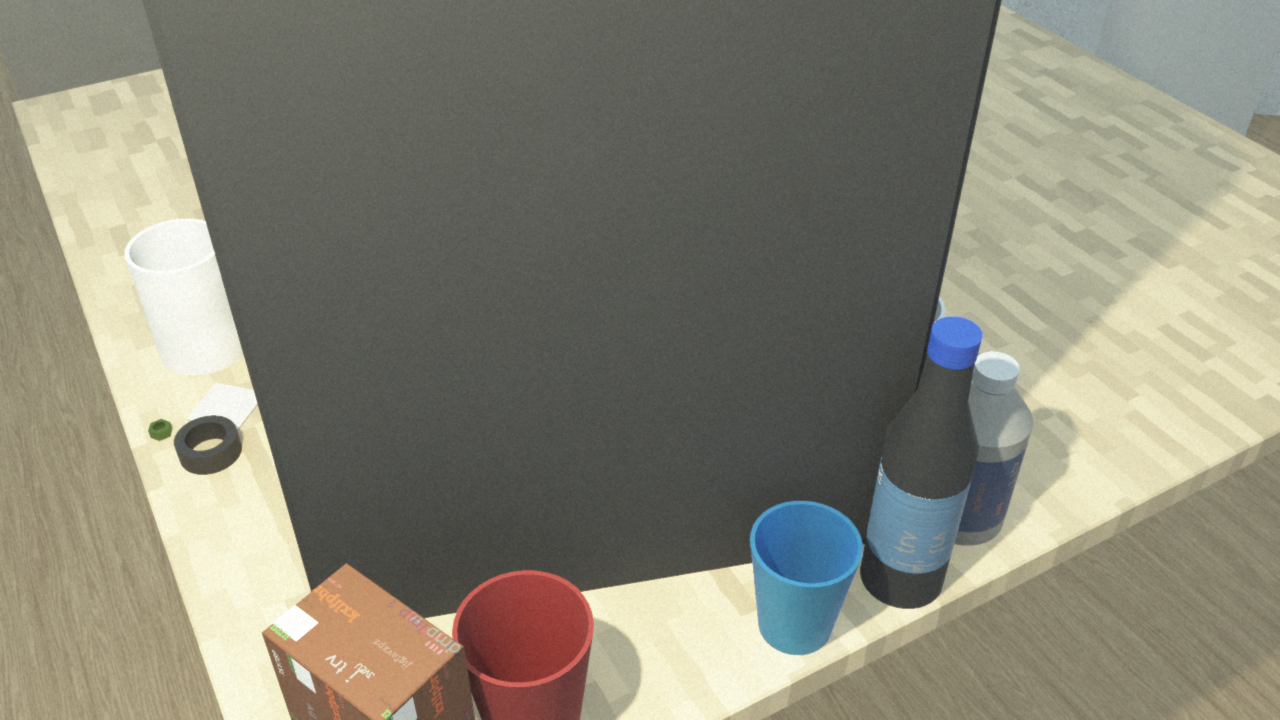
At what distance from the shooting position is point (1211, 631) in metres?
1.891

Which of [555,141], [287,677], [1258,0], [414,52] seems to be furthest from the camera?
[1258,0]

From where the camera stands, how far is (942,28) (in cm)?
61.9

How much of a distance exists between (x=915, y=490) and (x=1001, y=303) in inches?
15.82

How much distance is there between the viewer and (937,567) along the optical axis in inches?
32.37

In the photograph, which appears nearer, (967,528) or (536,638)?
(536,638)

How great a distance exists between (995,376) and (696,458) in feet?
0.696

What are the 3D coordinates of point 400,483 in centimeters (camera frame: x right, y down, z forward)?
(-15.1, 7.8, 75.0)

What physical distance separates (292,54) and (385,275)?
13.5cm

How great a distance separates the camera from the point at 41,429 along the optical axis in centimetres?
223.2

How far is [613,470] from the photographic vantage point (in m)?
0.783

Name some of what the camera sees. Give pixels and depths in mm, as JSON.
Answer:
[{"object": "mug", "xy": [184, 297], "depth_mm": 981}, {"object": "cup", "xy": [526, 646], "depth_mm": 768}]

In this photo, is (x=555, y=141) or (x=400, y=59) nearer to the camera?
(x=400, y=59)

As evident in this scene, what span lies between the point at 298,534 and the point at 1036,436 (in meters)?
0.588

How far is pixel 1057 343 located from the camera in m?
1.069

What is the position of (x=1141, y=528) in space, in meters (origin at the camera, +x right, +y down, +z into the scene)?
(0.864, 0.290, 2.053)

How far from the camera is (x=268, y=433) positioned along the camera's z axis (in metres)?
0.705

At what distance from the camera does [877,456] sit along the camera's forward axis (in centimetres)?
82.9
